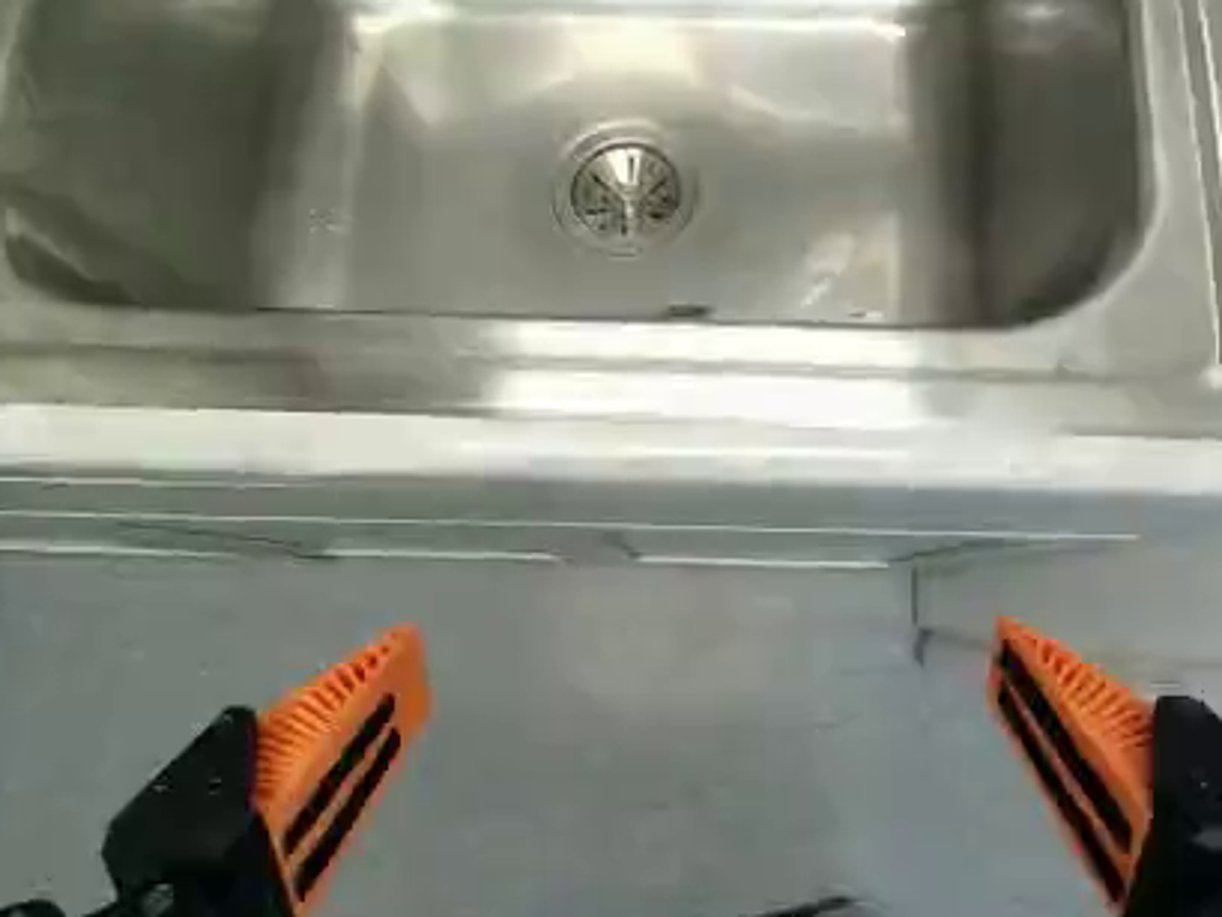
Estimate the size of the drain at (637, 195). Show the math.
Real size ≈ 9.9 cm
Edges: (560, 195), (691, 195)
Apparent size = 691 − 560 = 131 px
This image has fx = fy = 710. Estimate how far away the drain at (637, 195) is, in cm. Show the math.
Depth = focal length × real size ÷ apparent size = 710 × 9.9 ÷ 131 = 53.7 cm
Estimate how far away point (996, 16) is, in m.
0.491
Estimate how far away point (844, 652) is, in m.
1.144
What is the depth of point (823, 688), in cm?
113.5
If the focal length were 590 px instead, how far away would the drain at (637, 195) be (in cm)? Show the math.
Depth = focal length × real size ÷ apparent size = 590 × 9.9 ÷ 131 = 44.6 cm
